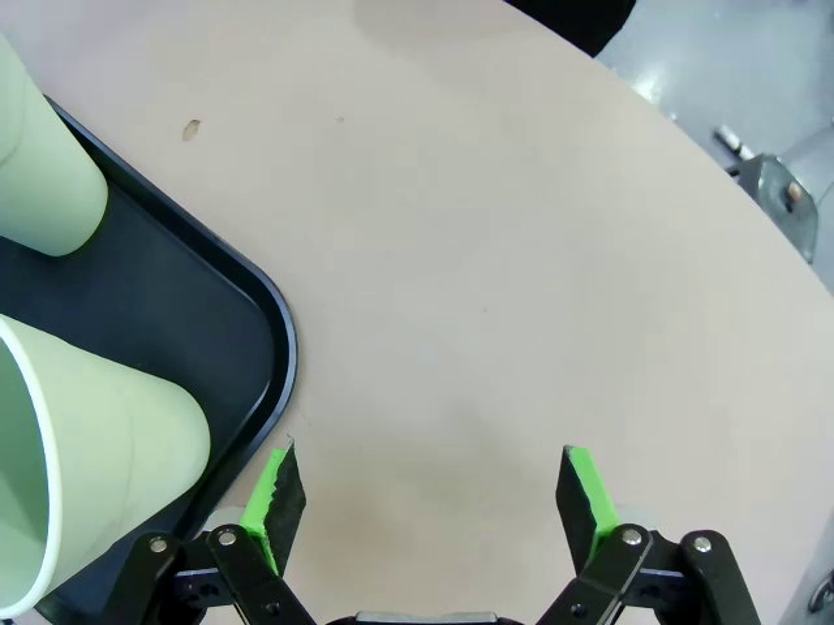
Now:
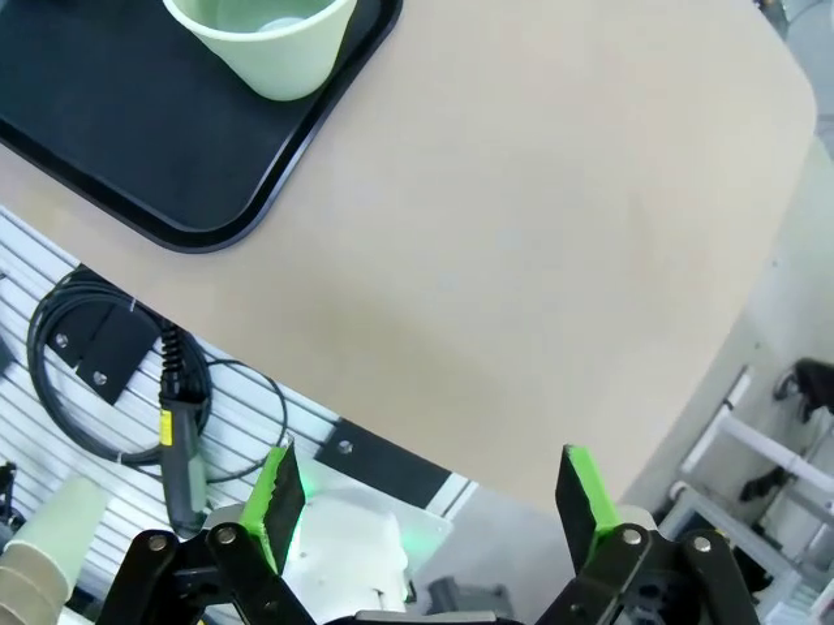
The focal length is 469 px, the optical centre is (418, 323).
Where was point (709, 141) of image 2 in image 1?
[739, 496]
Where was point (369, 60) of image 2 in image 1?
[258, 463]
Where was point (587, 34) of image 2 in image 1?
[577, 394]
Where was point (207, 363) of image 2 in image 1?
out of view
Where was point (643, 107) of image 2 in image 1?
[651, 485]
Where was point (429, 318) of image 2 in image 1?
out of view
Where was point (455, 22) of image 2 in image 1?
[379, 405]
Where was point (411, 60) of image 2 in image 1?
[313, 465]
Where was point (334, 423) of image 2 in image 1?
out of view
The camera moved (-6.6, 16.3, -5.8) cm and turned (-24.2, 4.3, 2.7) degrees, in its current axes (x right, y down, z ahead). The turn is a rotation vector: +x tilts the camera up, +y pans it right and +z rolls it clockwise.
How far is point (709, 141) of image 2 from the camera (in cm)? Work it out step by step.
Match in image 1: (739, 496)
Lens distortion: too large to triangulate
Estimated depth ~ 36.0 cm
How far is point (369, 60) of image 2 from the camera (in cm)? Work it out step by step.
Match in image 1: (258, 463)
Lens distortion: too large to triangulate
Estimated depth ~ 29.3 cm
